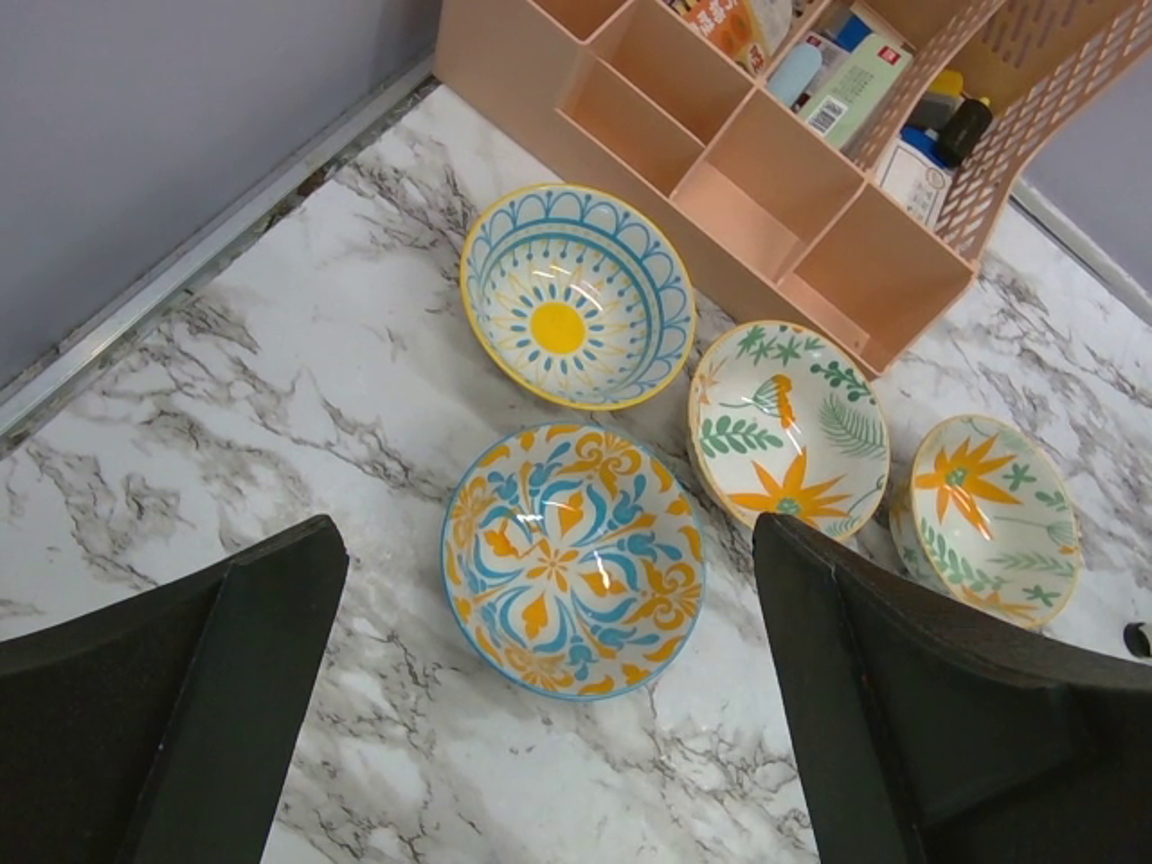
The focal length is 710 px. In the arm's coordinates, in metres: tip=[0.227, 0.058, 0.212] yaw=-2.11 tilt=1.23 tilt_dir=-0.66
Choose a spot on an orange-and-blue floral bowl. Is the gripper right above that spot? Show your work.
Orange-and-blue floral bowl: at (569, 544)
Going straight down, the gripper lands at: (448, 603)
Error right in the picture ≈ 0.066 m
Error up in the picture ≈ 0.036 m
Picture right, in the arm's axes = (cos(yaw), sin(yaw)) = (cos(-2.11), sin(-2.11)) = (-0.513, -0.858)
Picture up, in the arm's axes = (-sin(yaw), cos(yaw)) = (0.858, -0.513)
Move = error right × picture right + error up × picture up = 0.066 × (-0.513, -0.858) + 0.036 × (0.858, -0.513) = (-0.003, -0.075) m
Target = tip + move = (0.227, 0.058) + (-0.003, -0.075) = (0.224, -0.017) m
Length of the move = √((-0.003)² + (-0.075)²) = 0.075 m
Lined up (within 0.02 m)? 0.075 ≥ 0.02, so no
